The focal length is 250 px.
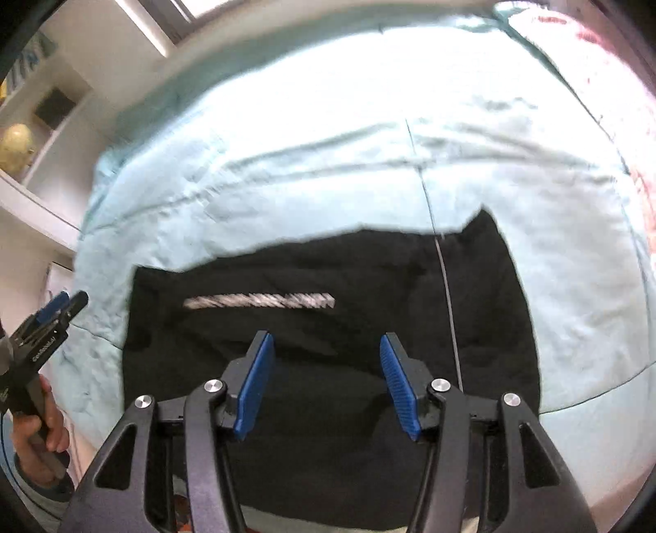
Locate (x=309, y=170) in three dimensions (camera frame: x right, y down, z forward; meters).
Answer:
(-0.026, -0.158, 0.365)

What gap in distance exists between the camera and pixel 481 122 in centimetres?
29.3

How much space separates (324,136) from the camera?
14.85 inches

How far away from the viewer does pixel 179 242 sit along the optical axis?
0.408 metres

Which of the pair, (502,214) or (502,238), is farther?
(502,214)

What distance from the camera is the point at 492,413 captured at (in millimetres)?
61

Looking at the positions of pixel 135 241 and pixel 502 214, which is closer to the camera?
pixel 502 214

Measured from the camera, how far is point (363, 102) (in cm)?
37.8

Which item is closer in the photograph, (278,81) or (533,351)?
(533,351)

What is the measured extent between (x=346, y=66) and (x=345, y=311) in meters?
0.555

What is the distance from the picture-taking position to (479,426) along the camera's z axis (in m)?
0.061

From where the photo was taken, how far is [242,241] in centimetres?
36.1

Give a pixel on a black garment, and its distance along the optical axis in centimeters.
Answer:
(328,279), 21.3 centimeters

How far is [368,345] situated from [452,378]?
3.00 inches

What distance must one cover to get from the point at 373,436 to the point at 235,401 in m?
0.156

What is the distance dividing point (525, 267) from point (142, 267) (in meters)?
0.522

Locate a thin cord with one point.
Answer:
(446, 287)

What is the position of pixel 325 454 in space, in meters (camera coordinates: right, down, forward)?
(-0.001, 0.150, 0.172)

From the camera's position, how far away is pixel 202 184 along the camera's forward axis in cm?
43.7
